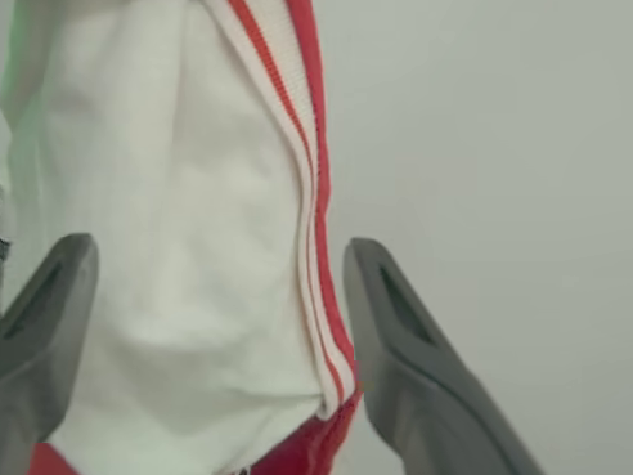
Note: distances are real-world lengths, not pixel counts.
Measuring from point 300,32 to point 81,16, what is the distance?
4.5 cm

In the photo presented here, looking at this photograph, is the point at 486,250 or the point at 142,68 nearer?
the point at 142,68

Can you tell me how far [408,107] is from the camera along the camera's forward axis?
611mm

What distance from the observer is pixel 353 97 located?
640 millimetres

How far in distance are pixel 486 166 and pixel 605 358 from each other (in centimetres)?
19.0

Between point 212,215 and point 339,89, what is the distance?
0.55 m

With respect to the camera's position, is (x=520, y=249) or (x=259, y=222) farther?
(x=520, y=249)

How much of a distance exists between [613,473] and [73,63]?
0.60m

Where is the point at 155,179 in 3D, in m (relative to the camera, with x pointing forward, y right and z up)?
(0.114, -0.031, 0.011)

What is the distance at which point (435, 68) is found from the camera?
589 millimetres

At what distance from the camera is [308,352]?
129mm

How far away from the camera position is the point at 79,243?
96 mm

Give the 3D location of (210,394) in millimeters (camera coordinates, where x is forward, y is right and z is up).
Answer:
(119, -21, -30)

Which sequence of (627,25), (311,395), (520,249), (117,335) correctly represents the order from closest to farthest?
(117,335) < (311,395) < (627,25) < (520,249)

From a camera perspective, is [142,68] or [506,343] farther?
[506,343]

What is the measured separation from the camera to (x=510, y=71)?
55.8 centimetres

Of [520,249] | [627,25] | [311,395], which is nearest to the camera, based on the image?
[311,395]

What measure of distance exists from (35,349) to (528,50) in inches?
21.38

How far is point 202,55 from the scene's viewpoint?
120 millimetres

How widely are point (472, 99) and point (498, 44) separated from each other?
0.168 feet

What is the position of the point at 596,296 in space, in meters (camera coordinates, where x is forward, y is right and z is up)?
(0.557, 0.230, -0.049)

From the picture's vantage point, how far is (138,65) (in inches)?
4.32

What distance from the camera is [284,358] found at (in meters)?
0.13
